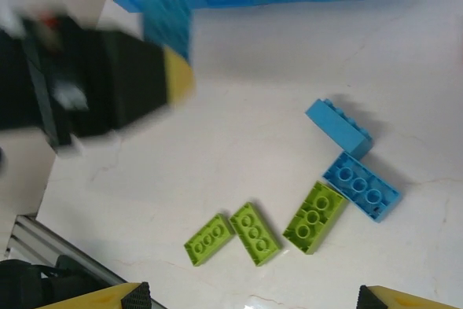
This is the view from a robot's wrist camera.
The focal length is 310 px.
Q1. Which horizontal direction, as seen in the wrist camera image, should the lime green brick located at (217, 232) be moved so it's aligned with the gripper?
A) right B) left
A1. A)

Q2. Compared to the blue brick located at (365, 189), is the lime green brick located at (217, 232) more to the left or to the right in this photo?
A) left B) right
A2. A)

Q3. Picture the gripper moving 20 cm forward the way it points: would its fingertips end up short of the blue brick located at (365, 189)?
A) No B) Yes
A3. A)

